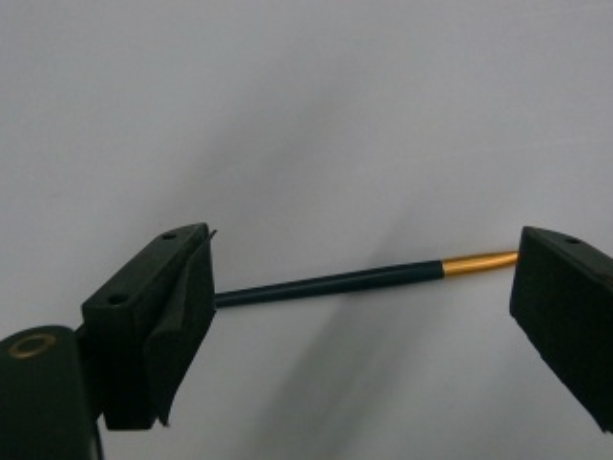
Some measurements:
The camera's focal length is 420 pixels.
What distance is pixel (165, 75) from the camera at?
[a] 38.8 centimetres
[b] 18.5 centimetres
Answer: [b]
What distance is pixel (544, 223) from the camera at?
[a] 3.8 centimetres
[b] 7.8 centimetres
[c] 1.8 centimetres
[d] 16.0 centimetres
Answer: [d]
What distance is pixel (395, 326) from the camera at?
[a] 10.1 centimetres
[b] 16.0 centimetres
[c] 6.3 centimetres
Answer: [b]
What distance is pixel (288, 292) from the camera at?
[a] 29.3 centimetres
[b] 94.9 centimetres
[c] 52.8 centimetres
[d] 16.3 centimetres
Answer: [d]
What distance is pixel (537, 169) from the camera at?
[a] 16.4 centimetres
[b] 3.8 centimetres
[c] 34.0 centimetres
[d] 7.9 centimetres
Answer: [a]
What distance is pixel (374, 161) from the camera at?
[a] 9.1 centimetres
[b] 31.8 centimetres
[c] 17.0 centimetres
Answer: [c]
